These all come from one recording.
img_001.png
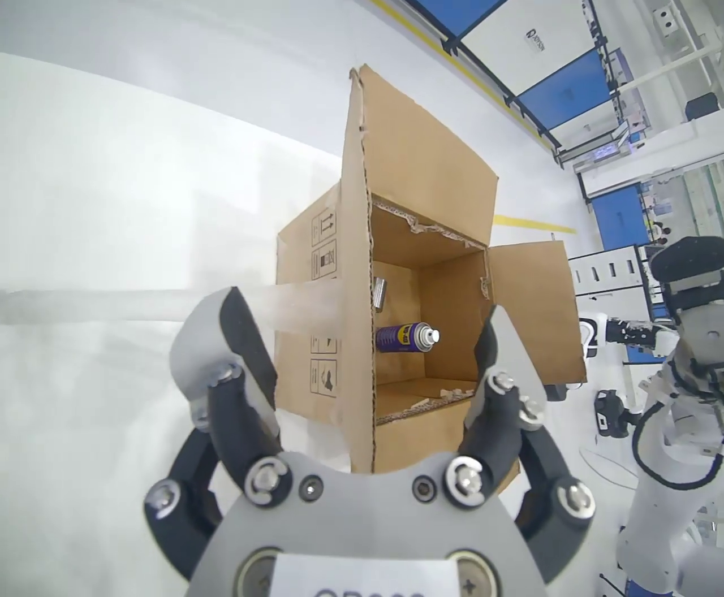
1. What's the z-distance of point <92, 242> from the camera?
The camera depth at point <92, 242> is 0.25 meters.
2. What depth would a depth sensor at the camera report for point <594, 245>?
Looking through the camera, point <594, 245> is about 5.31 meters away.
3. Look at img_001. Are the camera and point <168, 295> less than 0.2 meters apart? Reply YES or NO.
NO.
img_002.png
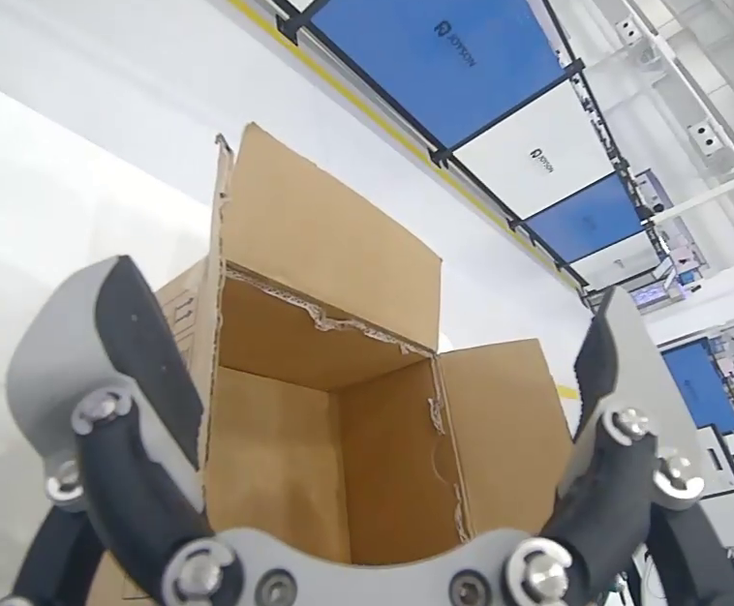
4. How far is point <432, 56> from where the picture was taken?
From the look of it, point <432, 56> is 2.51 meters from the camera.
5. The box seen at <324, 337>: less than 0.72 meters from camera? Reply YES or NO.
YES.
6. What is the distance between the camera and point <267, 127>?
In this image, the depth of point <267, 127> is roughly 1.83 meters.
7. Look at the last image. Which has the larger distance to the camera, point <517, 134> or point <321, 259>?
Given point <517, 134> and point <321, 259>, the farther one from the lens is point <517, 134>.
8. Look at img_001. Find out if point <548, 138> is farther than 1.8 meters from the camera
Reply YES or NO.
YES.
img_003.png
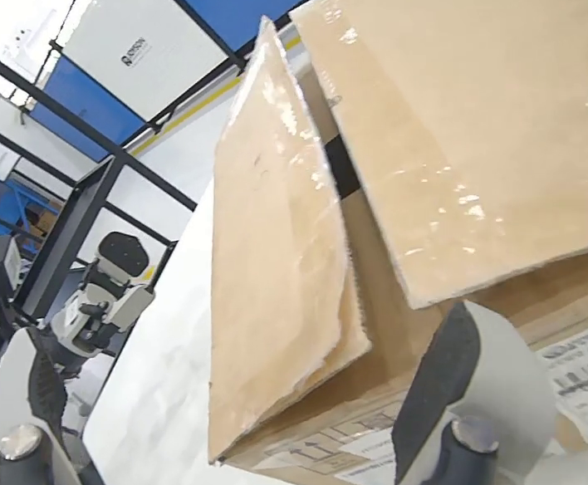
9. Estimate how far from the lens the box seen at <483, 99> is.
The photo places the box seen at <483, 99> at a depth of 0.19 meters.
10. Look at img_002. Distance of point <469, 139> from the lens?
Measured from the camera, point <469, 139> is 3.16 meters away.
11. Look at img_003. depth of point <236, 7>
Relative to the camera, point <236, 7> sits at a depth of 2.48 meters.
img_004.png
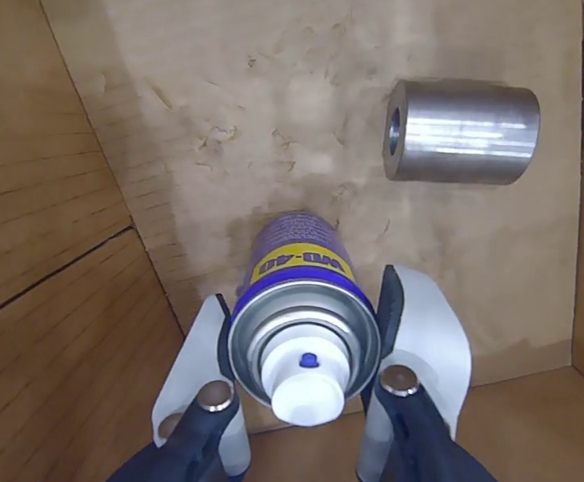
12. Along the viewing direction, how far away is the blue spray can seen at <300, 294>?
Looking through the camera, the blue spray can seen at <300, 294> is about 0.10 meters away.
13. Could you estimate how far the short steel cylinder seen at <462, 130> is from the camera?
The distance from the camera to the short steel cylinder seen at <462, 130> is 0.15 meters.
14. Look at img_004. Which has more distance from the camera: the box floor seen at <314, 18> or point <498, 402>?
Given point <498, 402> and the box floor seen at <314, 18>, the farther one from the lens is point <498, 402>.
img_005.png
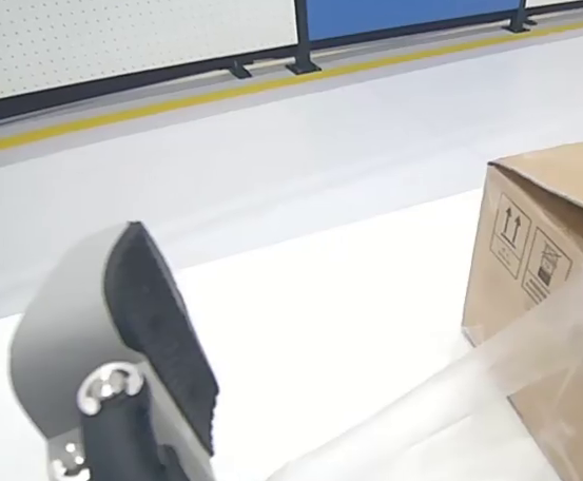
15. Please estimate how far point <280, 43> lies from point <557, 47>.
Point <280, 43> and point <557, 47> are 1.53 meters apart.
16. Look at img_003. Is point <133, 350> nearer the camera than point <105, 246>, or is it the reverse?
Of point <133, 350> and point <105, 246>, nearest the camera position is point <105, 246>.
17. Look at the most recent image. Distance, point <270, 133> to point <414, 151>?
Going straight from point <270, 133> to point <414, 151> covers 0.57 meters.
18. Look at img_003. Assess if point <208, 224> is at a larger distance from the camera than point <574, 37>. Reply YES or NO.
YES.
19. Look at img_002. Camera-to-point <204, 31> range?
The photo places point <204, 31> at a depth of 1.74 meters.
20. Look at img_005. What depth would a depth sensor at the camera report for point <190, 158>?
Seen from the camera, point <190, 158> lies at a depth of 1.89 meters.
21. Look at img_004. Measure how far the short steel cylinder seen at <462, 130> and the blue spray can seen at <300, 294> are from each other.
The short steel cylinder seen at <462, 130> and the blue spray can seen at <300, 294> sit about 0.10 meters from each other.
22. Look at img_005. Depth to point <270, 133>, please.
The estimated depth of point <270, 133> from the camera is 2.00 meters.
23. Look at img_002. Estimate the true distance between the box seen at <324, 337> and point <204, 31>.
Straight-line distance, the box seen at <324, 337> to point <204, 31>: 1.80 meters.
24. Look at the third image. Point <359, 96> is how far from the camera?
Looking through the camera, point <359, 96> is about 0.23 meters away.
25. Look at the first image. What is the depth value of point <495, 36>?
Point <495, 36> sits 2.23 meters from the camera.
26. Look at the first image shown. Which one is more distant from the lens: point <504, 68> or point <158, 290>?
Checking point <504, 68> against point <158, 290>, the farther from the camera turns out to be point <504, 68>.
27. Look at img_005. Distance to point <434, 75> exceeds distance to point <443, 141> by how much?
The camera's distance to point <434, 75> is greater than its distance to point <443, 141> by 0.48 meters.
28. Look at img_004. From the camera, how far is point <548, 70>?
From the look of it, point <548, 70> is 0.18 meters from the camera.
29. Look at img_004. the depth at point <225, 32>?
From the look of it, point <225, 32> is 0.18 meters from the camera.
